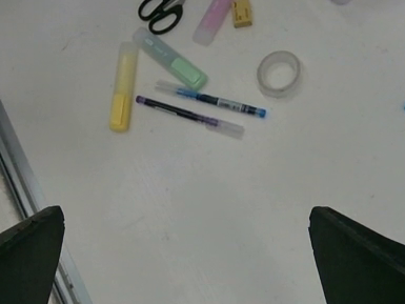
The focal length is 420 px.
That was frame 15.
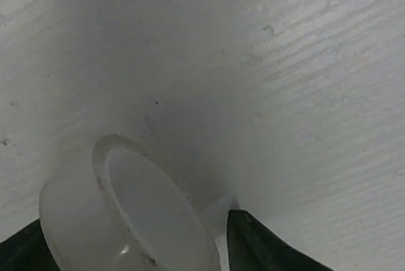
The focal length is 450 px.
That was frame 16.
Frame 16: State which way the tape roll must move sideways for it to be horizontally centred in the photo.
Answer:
right
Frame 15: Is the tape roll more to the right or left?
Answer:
right
